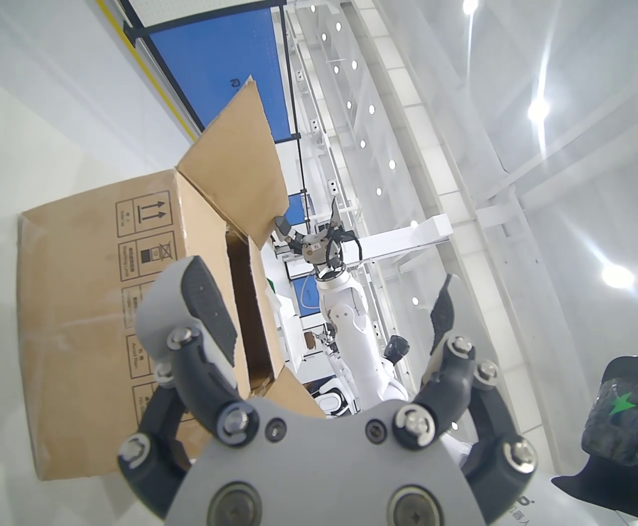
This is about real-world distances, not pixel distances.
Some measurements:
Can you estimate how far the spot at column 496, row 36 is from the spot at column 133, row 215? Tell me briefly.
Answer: Close to 5.32m.
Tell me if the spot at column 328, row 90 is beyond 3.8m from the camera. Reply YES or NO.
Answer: YES
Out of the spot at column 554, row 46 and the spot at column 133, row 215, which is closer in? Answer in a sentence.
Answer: The spot at column 133, row 215 is closest.
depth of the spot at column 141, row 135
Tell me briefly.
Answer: 1.54m from the camera.
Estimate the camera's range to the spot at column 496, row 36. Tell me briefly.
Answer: 3.23m.
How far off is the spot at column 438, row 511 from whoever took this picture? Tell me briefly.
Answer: 0.04m.
